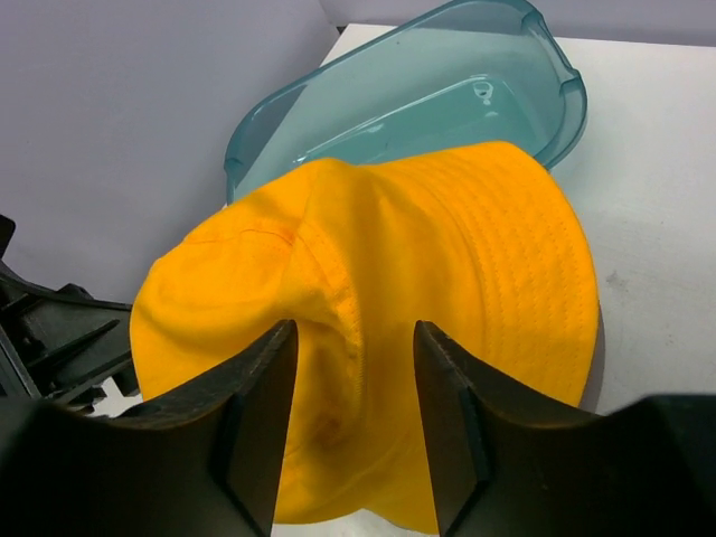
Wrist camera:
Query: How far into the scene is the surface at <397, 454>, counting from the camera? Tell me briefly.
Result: From where the picture was taken, the surface at <397, 454> is about 16.5 cm away.
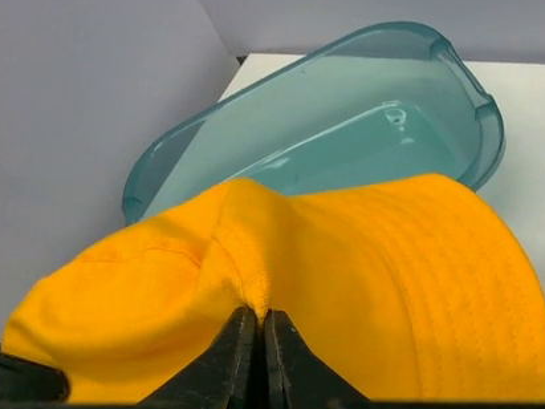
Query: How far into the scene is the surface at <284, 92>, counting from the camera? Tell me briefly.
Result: From where the picture was taken, the surface at <284, 92> is about 60.0 cm away.
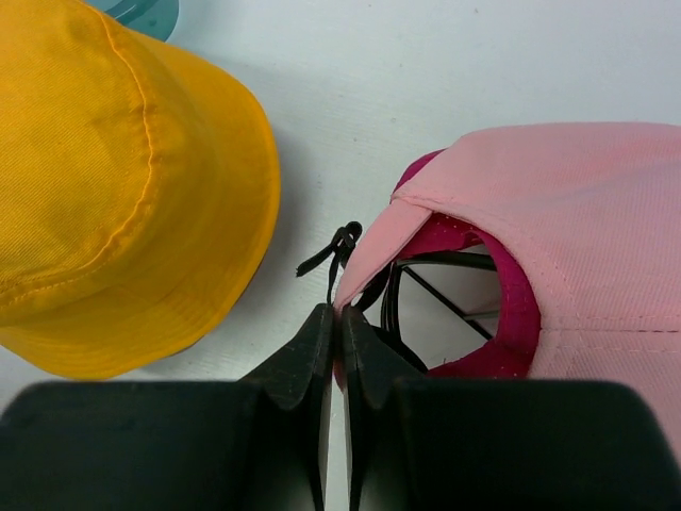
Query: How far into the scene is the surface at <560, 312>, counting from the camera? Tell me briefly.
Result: From where the picture was taken, the surface at <560, 312> is about 13.7 cm away.
